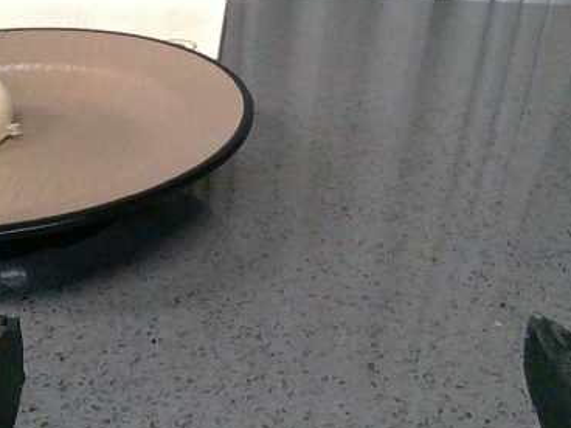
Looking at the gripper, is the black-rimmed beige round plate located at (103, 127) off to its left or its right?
left
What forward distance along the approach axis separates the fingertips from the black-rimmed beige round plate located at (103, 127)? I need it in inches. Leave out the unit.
8
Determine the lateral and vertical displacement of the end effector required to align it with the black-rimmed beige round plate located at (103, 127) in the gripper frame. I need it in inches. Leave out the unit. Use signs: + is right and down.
[-2, 2]
